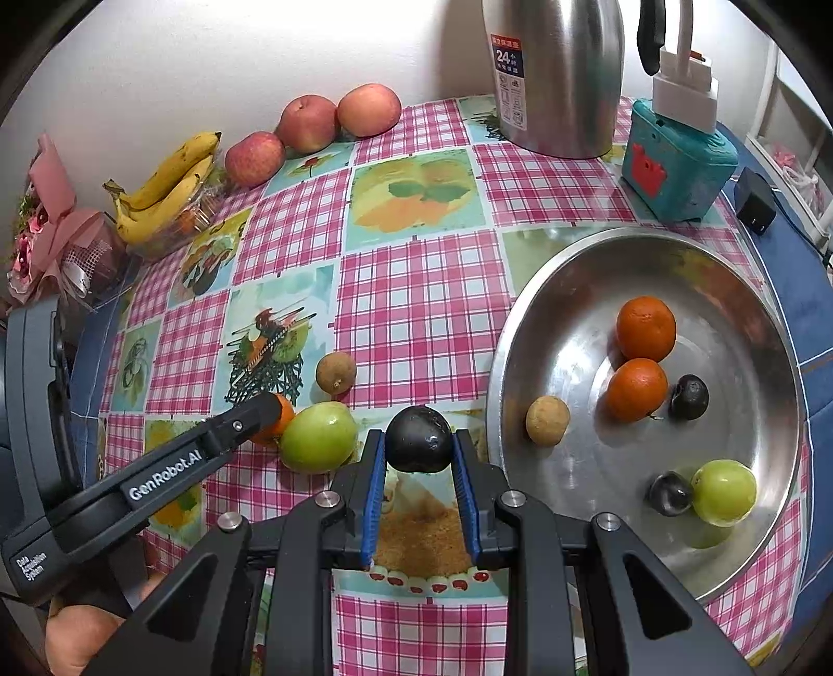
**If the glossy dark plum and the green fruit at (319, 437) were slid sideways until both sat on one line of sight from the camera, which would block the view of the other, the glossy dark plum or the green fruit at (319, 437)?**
the glossy dark plum

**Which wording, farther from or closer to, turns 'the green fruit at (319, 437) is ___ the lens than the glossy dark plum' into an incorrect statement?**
closer to

